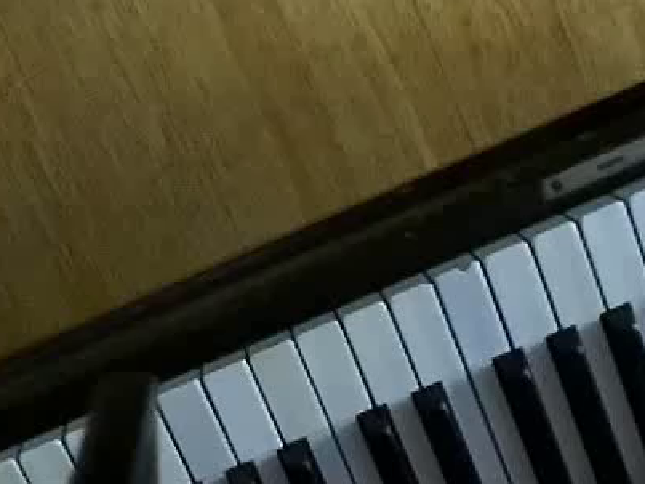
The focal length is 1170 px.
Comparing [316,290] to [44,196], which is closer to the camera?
[316,290]

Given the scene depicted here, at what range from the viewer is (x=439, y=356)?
0.55 meters

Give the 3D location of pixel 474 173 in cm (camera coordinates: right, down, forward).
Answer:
(7.3, -3.2, 57.5)

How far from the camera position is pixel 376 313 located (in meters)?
0.54

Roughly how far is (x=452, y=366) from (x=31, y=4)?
821mm

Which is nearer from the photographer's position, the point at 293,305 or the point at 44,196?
the point at 293,305

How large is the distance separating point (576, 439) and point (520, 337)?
0.06 m

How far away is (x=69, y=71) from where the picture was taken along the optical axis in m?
1.23

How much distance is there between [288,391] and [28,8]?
79.9cm

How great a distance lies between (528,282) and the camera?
54.6cm

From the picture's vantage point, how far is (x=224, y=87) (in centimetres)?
124.8

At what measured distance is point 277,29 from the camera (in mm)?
1243

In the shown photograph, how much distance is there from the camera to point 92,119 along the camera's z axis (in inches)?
48.91

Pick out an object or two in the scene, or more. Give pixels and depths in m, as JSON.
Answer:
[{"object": "white keys", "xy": [400, 343], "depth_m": 0.545}]

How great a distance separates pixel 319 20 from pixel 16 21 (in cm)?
31.6

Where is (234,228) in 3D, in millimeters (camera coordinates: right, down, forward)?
(-97, -14, 1275)

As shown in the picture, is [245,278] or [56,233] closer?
[245,278]

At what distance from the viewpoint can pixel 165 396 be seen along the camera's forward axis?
538mm
